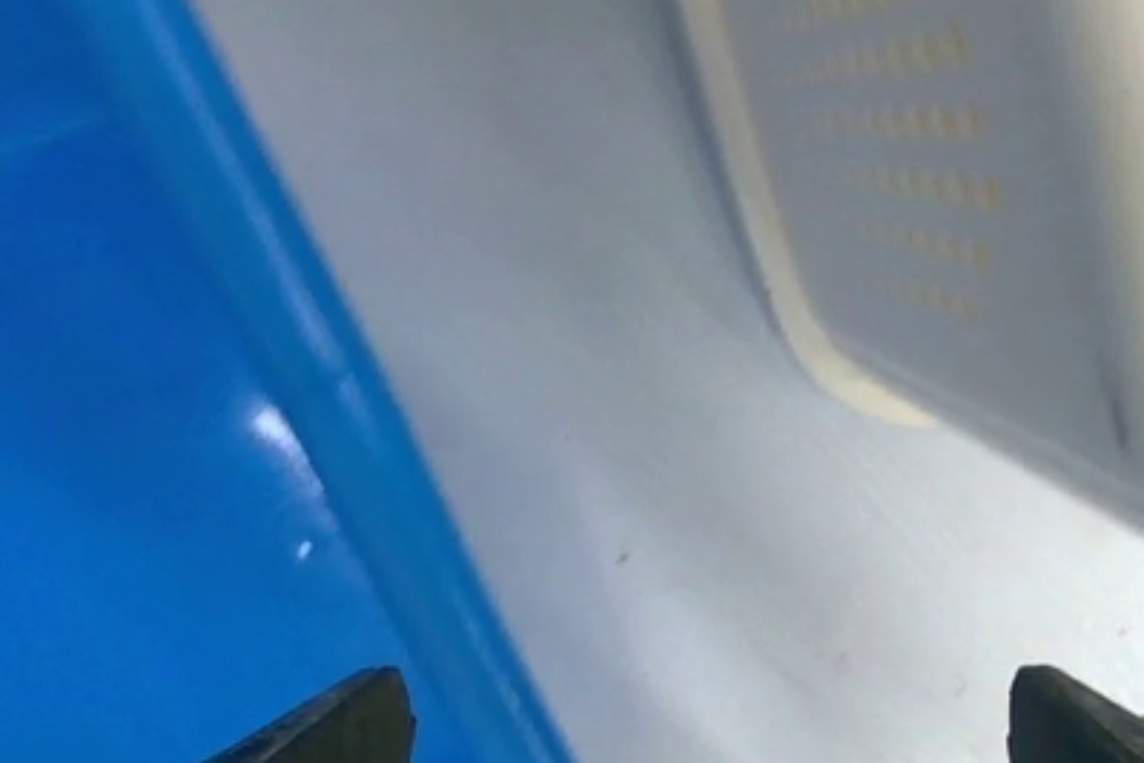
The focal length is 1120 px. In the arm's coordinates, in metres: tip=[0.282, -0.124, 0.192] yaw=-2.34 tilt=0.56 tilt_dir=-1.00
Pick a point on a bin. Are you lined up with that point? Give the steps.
Bin: at (73, 514)
Going straight down, the gripper lands at: (617, 403)
Offset right in the image: about -0.146 m
Offset up in the image: about -0.023 m
Image right, in the arm's axes = (cos(yaw), sin(yaw)) = (cos(-2.34), sin(-2.34)) = (-0.696, -0.718)
Image up, in the arm's axes = (-sin(yaw), cos(yaw)) = (0.718, -0.696)
Move = offset right * image right + offset up * image up = -0.146 * (-0.696, -0.718) + (-0.023) * (0.718, -0.696) = (0.085, 0.121) m
New position = tip + move = (0.282, -0.124) + (0.085, 0.121) = (0.367, -0.003) m
Length of the move = sqrt(0.085^2 + 0.121^2) = 0.148 m
Lined up (within 0.02 m)? 0.148 >= 0.02, so no
